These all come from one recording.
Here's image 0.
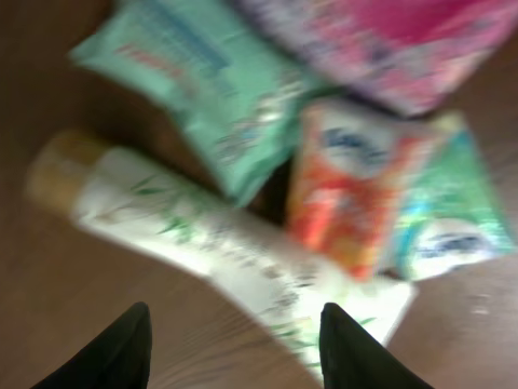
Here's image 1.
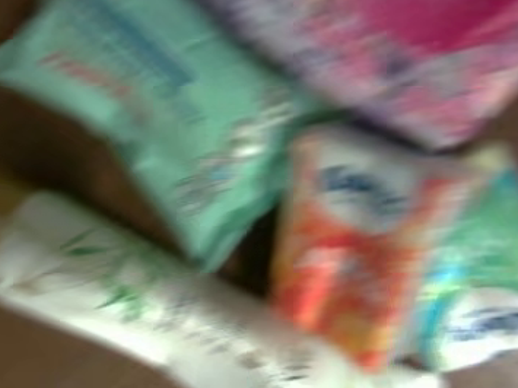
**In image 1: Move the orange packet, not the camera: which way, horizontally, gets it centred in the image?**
Left

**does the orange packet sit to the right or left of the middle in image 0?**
Right

